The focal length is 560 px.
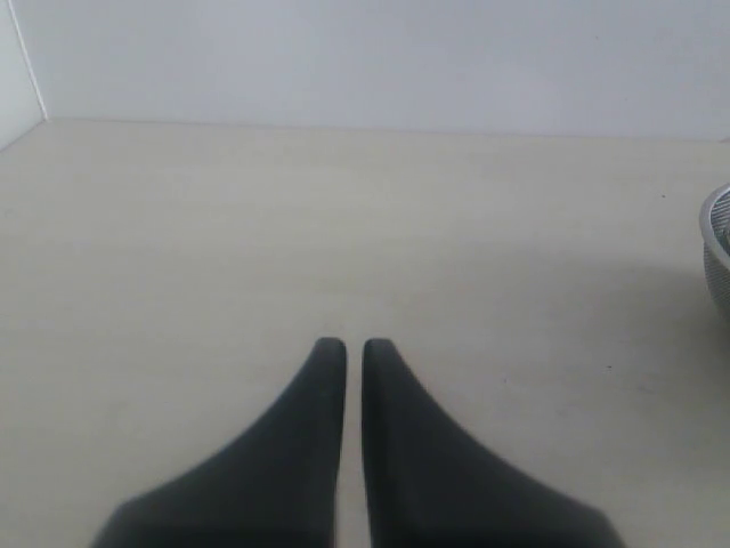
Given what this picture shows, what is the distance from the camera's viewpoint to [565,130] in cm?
65.4

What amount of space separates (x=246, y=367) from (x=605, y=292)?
0.870 feet

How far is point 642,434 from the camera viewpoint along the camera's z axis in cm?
31.7

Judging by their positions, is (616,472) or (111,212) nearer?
(616,472)

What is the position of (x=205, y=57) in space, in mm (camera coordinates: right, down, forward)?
(-179, -218, 646)

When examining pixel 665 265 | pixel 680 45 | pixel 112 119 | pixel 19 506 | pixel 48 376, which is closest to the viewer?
pixel 19 506

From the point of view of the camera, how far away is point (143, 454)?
0.308m

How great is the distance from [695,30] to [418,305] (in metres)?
0.431

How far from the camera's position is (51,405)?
0.336m

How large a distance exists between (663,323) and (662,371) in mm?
48

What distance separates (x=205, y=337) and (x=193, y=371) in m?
0.031

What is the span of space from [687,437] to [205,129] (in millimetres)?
579

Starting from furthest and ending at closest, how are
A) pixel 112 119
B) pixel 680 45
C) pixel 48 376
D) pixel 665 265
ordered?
1. pixel 112 119
2. pixel 680 45
3. pixel 665 265
4. pixel 48 376

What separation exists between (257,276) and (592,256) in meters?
0.271

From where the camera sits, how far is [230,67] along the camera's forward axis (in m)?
0.650

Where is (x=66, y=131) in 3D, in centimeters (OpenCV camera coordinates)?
(-35.4, -14.0, 67.8)

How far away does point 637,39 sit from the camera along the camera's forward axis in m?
0.588

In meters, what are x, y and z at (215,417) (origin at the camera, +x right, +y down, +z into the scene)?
(-0.086, 0.098, 0.328)

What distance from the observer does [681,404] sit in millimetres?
333

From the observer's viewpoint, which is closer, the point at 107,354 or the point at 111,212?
the point at 107,354

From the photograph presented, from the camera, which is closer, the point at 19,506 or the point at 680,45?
the point at 19,506

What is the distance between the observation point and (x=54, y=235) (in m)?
0.488

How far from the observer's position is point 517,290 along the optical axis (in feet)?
1.386
